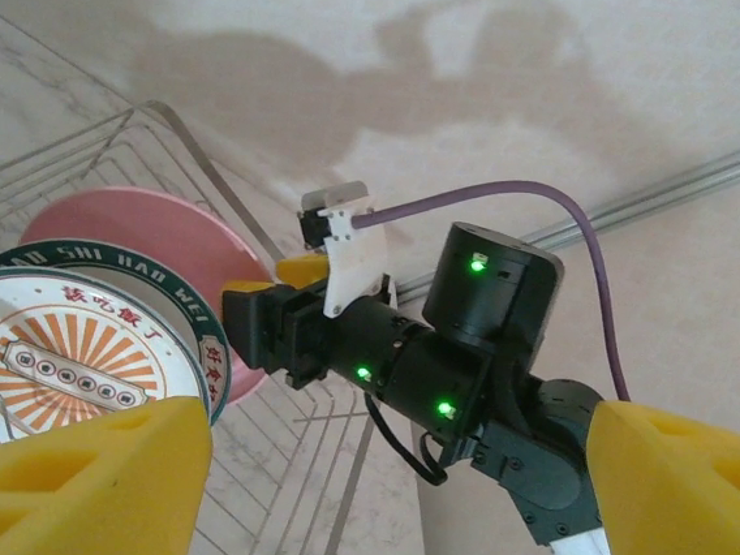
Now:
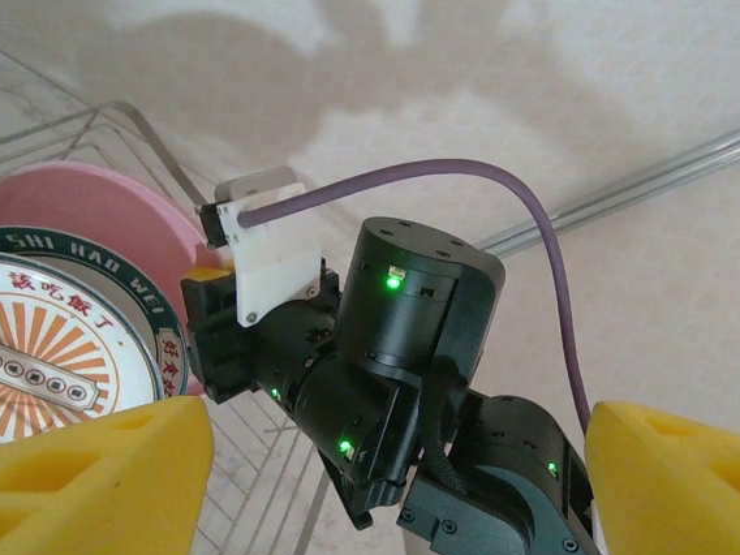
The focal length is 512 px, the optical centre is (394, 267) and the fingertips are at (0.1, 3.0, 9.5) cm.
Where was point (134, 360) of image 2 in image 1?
[181, 367]
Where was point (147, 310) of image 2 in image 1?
[191, 318]
